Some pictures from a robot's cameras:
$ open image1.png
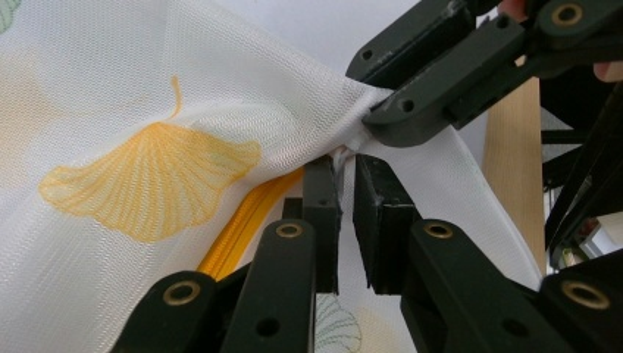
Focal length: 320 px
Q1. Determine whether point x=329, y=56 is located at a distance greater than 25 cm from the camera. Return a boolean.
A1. false

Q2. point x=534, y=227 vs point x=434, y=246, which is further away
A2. point x=534, y=227

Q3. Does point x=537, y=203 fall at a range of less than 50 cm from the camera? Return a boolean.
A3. true

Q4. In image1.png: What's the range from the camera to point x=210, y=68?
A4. 13.1 cm

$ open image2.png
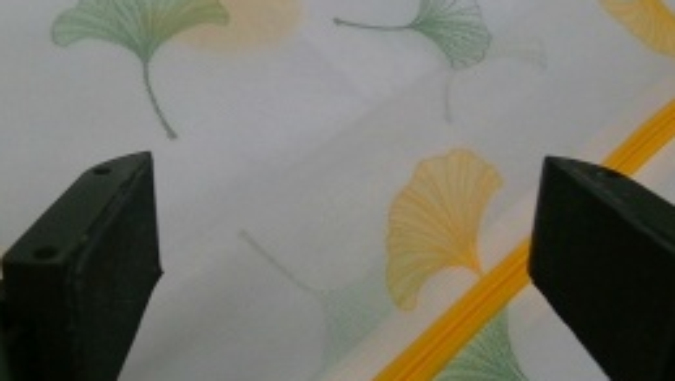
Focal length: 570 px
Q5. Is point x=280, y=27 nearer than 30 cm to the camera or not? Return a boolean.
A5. true

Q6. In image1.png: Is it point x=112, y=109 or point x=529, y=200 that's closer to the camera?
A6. point x=112, y=109

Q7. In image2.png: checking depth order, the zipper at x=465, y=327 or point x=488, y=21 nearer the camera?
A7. the zipper at x=465, y=327

